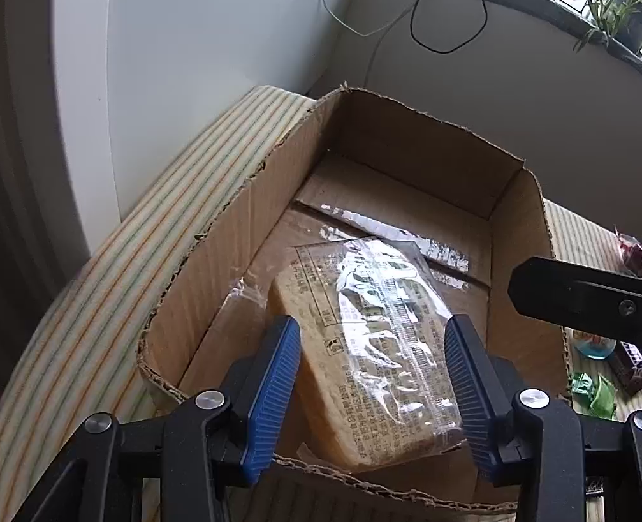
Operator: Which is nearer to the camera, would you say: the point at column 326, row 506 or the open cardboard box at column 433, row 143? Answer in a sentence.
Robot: The point at column 326, row 506 is in front.
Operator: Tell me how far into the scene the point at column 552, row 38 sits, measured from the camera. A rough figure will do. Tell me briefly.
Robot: Roughly 54 centimetres from the viewpoint.
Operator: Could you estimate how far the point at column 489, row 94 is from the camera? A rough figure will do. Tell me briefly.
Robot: Roughly 65 centimetres from the viewpoint.
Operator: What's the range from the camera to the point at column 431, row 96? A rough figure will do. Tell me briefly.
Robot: Roughly 69 centimetres.
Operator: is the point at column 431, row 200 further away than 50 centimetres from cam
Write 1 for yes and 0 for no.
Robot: 0
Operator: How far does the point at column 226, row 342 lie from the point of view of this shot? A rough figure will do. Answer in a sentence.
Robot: The point at column 226, row 342 sits about 19 centimetres away.
